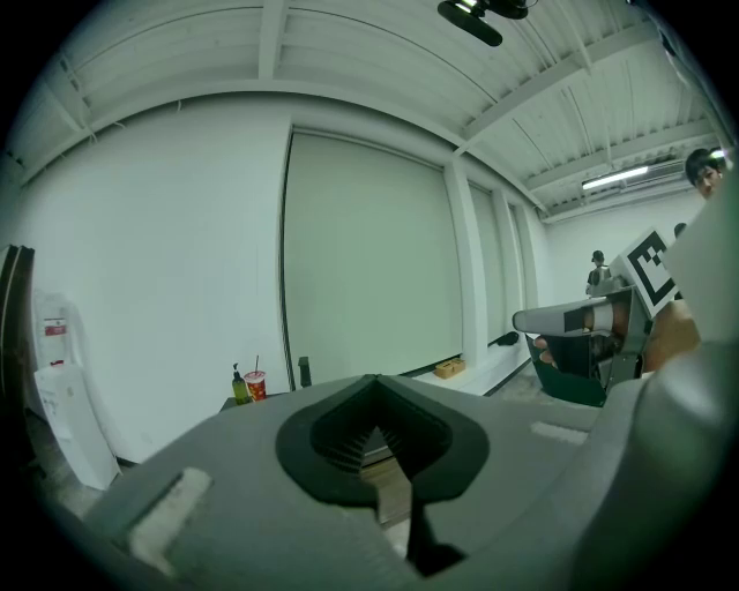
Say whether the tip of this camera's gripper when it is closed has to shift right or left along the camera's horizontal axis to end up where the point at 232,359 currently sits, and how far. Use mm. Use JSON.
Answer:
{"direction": "left", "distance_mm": 688}

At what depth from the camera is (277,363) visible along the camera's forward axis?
78.5cm

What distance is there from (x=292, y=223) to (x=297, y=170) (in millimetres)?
419

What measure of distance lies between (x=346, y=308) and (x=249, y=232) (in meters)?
0.726

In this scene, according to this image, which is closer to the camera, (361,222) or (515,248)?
(361,222)

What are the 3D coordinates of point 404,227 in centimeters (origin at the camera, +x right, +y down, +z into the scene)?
(27.8, -52.1, 133.1)

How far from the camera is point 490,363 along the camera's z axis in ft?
4.699

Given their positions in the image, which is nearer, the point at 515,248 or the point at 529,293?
the point at 515,248

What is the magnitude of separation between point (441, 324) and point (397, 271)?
62.9 cm

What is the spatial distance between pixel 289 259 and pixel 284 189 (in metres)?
0.483

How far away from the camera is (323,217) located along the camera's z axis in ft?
3.580

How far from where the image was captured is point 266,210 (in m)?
0.792

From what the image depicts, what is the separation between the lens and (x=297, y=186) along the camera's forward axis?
3.358 ft

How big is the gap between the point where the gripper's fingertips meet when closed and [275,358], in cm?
87.7

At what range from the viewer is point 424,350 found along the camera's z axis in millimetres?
1365

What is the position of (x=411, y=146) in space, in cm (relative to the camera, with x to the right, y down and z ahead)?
(38.4, -136.2, 130.1)

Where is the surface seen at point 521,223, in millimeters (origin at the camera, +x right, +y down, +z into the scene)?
(2463, -1131, 2183)

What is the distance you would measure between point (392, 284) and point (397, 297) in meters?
0.106

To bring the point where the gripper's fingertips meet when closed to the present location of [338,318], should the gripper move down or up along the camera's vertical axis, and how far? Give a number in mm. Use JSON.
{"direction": "down", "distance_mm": 113}

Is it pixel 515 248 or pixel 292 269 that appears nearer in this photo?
pixel 292 269

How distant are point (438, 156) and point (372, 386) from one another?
206.9 centimetres

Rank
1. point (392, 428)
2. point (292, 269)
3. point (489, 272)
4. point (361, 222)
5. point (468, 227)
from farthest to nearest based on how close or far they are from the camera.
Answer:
point (489, 272) > point (468, 227) > point (361, 222) > point (292, 269) > point (392, 428)

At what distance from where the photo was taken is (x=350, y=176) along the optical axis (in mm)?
1168

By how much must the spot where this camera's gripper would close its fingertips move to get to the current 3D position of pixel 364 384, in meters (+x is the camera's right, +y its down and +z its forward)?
(-0.011, 0.001, -0.016)

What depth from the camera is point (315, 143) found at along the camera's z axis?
41.99 inches

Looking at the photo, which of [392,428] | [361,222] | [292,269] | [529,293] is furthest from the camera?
[529,293]

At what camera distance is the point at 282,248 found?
98.3 cm
